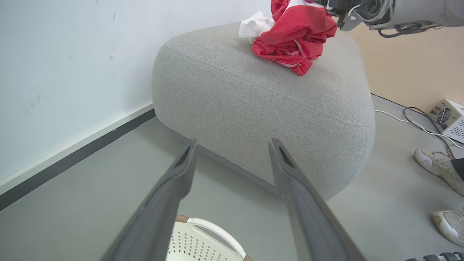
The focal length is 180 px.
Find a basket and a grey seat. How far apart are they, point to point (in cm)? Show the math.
Basket: at (194, 247), depth ≈ 36.8 cm
Grey seat: at (234, 100), depth ≈ 38.0 cm
Gap in the image plane ≈ 32.3 cm
Depth gap = 38.0 - 36.8 = 1.2 cm
Straight-line distance = √(gap in the image plane² + depth gap²) = √(32.3² + 1.2²) = 32.3 cm
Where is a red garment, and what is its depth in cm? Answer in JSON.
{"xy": [289, 44], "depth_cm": 35.5}
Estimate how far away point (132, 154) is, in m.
0.556
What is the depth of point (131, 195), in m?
0.469
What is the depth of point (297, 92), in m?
0.350
